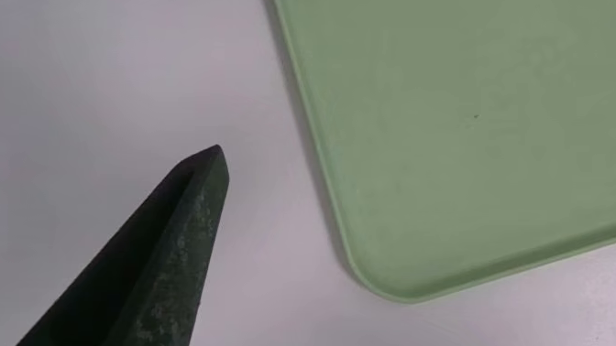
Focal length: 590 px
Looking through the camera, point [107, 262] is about 9.3 cm away.
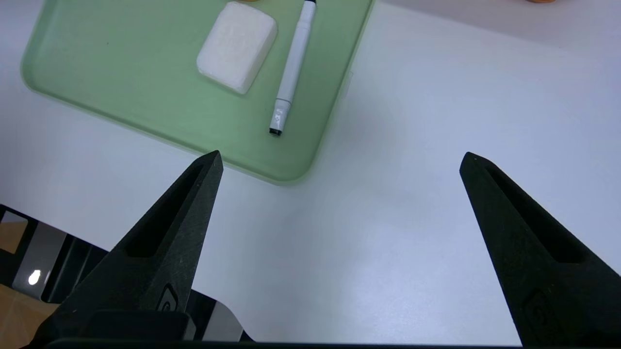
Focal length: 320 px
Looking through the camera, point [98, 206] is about 36.5 cm away.
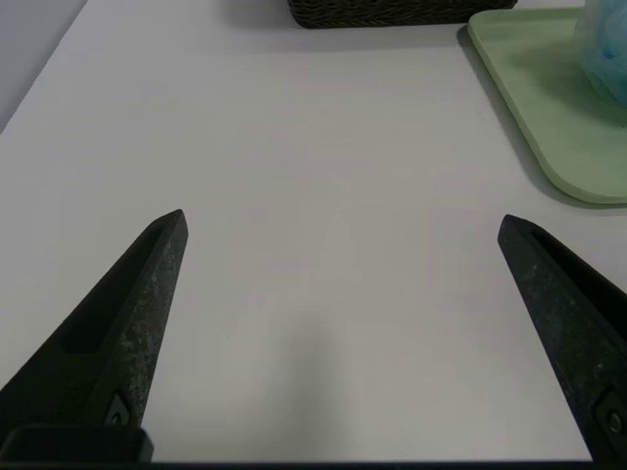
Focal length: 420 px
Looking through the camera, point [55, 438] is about 5.8 cm away.
